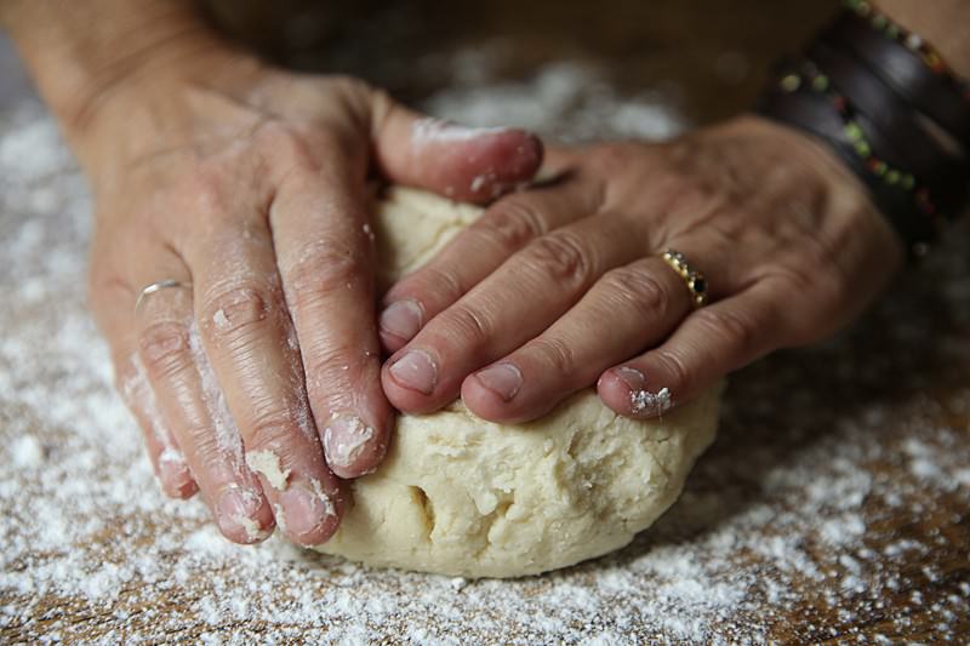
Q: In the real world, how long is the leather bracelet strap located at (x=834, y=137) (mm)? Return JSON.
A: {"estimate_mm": 65}
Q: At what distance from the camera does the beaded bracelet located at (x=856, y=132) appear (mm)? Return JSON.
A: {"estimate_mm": 400}
